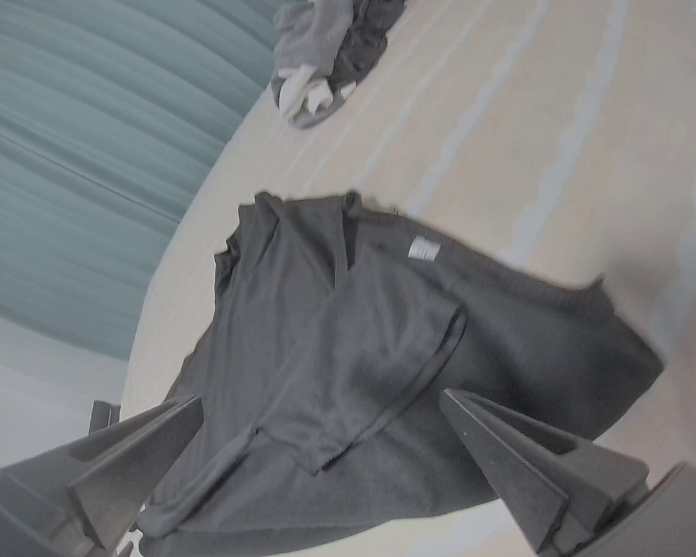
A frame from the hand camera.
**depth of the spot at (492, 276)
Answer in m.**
approx. 0.12 m

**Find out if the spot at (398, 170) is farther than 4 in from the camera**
yes

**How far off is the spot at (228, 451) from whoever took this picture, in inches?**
approx. 8 in

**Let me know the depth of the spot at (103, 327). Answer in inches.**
approx. 66 in

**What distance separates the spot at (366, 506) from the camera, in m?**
approx. 0.11 m

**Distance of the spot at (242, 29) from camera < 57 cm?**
no

